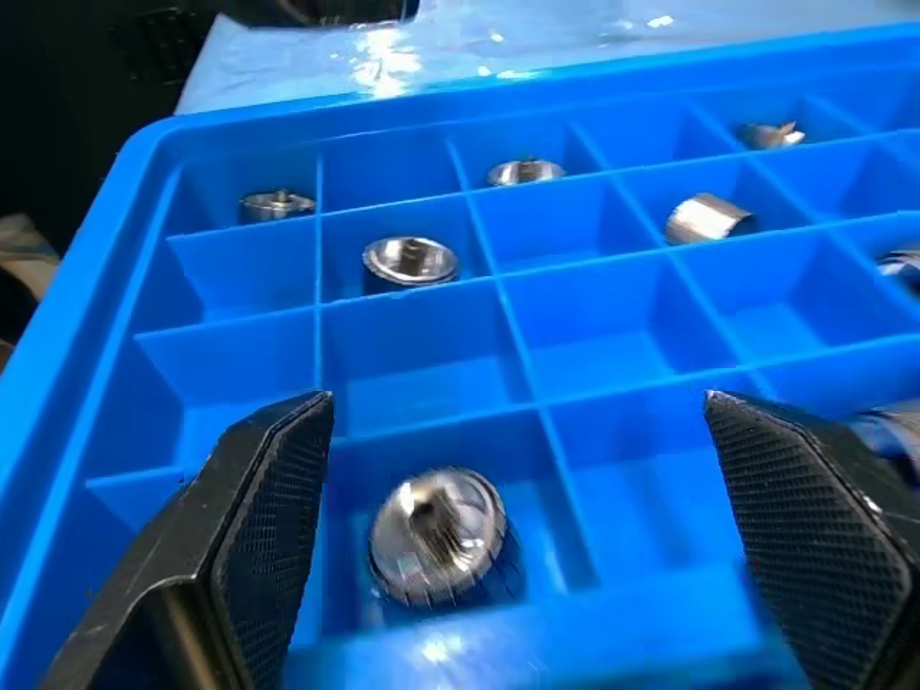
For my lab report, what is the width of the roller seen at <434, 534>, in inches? Around 1.3 in
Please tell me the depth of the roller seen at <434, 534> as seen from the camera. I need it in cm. Around 13.0 cm
